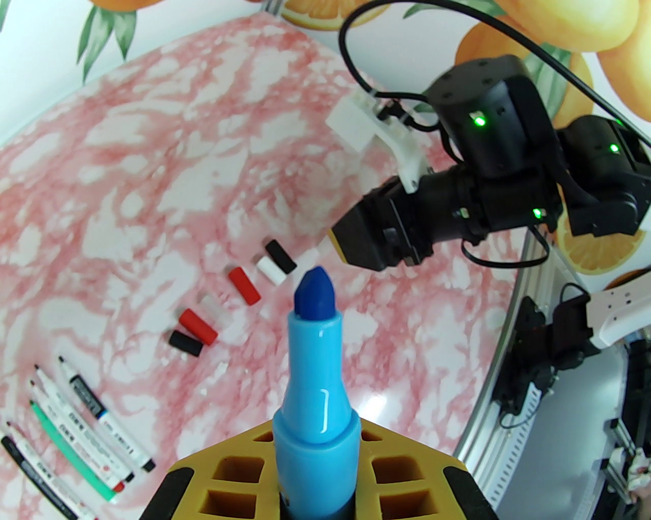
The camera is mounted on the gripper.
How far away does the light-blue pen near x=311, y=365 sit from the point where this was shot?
48 millimetres or so.
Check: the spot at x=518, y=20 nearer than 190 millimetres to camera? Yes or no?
No
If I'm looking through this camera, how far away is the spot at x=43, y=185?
Approximately 289 millimetres.
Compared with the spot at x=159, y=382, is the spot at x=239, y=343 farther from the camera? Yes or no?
Yes
